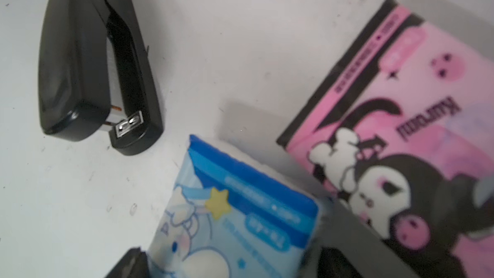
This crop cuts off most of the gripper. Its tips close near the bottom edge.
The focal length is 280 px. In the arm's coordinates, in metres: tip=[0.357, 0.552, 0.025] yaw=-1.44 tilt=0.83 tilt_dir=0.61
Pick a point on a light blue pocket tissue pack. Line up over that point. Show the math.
Light blue pocket tissue pack: at (240, 215)
Spot straight below the gripper: (227, 264)
Offset right in the picture ≈ 0.011 m
Offset up in the picture ≈ 0.016 m
Picture right, in the arm's axes = (cos(yaw), sin(yaw)) = (cos(-1.44), sin(-1.44)) = (0.130, -0.991)
Picture up, in the arm's axes = (-sin(yaw), cos(yaw)) = (0.991, 0.130)
Move = offset right · picture right + offset up · picture up = 0.011 · (0.130, -0.991) + 0.016 · (0.991, 0.130) = (0.017, -0.009) m
Goal = tip + move = (0.357, 0.552) + (0.017, -0.009) = (0.374, 0.543) m
Distance to move = √(0.017² + (-0.009)²) = 0.019 m
Lined up before moving (within 0.02 m)? 0.019 < 0.02, so yes
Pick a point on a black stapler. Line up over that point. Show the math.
Black stapler: at (94, 55)
Spot straight below the gripper: (227, 264)
Offset right in the picture ≈ -0.052 m
Offset up in the picture ≈ 0.072 m
Picture right, in the arm's axes = (cos(yaw), sin(yaw)) = (cos(-1.44), sin(-1.44)) = (0.130, -0.991)
Picture up, in the arm's axes = (-sin(yaw), cos(yaw)) = (0.991, 0.130)
Move = offset right · picture right + offset up · picture up = -0.052 · (0.130, -0.991) + 0.072 · (0.991, 0.130) = (0.065, 0.061) m
Goal = tip + move = (0.357, 0.552) + (0.065, 0.061) = (0.422, 0.613) m
Distance to move = √(0.065² + 0.061²) = 0.089 m
Lined up before moving (within 0.02 m)? 0.089 ≥ 0.02, so no
